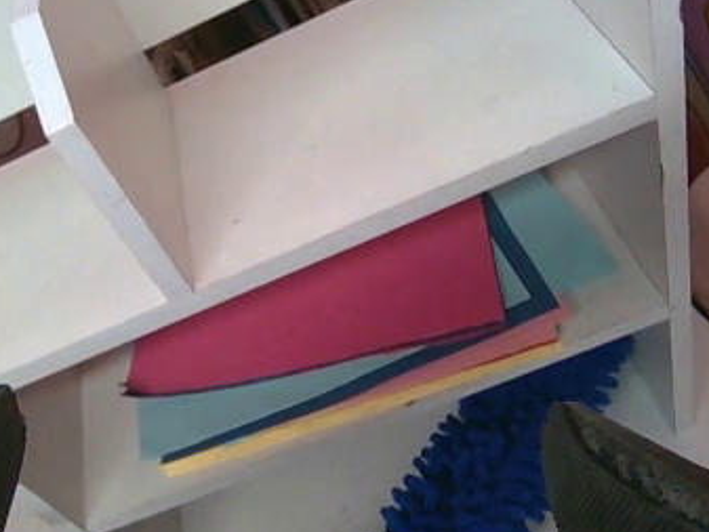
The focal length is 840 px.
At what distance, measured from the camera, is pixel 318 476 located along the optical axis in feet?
1.76

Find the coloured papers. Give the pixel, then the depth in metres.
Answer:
[335, 320], 0.438 metres

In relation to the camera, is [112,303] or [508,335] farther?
[508,335]

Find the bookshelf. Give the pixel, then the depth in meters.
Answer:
[104,120], 0.288 meters

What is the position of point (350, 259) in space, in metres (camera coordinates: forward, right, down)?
(0.460, -0.003, -0.003)

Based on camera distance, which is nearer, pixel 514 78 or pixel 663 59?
pixel 663 59

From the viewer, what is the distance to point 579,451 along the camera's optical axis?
13.4 centimetres

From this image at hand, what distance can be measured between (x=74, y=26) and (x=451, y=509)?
0.29 meters

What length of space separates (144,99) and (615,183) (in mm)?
218

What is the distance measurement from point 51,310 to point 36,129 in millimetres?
448

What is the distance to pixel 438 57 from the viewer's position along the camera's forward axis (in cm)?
36.3

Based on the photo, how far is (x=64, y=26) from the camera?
283mm

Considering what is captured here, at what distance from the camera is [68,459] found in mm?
430

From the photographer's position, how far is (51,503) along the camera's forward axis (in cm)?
39.7

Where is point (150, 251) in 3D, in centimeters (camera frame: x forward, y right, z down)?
(30.0, -7.5, -0.5)

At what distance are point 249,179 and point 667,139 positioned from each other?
0.16 meters

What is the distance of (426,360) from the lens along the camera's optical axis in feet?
1.35

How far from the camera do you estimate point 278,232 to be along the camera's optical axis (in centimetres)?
32.6

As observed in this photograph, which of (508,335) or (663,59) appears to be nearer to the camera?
(663,59)
